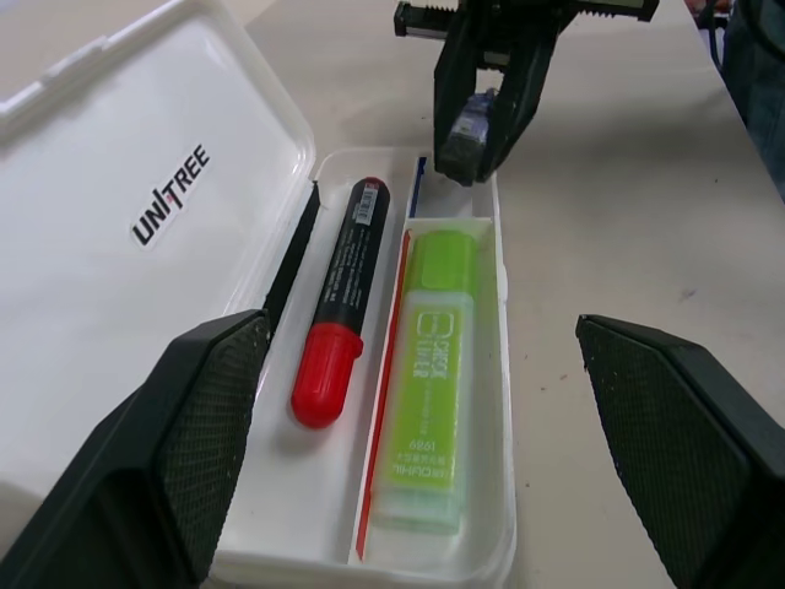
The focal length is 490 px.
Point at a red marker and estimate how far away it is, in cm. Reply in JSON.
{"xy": [342, 302], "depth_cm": 17.4}
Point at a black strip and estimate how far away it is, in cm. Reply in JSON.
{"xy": [291, 257], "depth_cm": 20.7}
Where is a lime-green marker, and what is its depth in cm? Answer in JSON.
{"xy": [437, 368], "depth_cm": 15.0}
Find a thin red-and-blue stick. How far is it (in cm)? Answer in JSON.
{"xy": [388, 368], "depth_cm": 16.0}
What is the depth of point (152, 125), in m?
0.16
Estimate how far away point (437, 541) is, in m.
0.12
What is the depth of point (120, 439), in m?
0.06
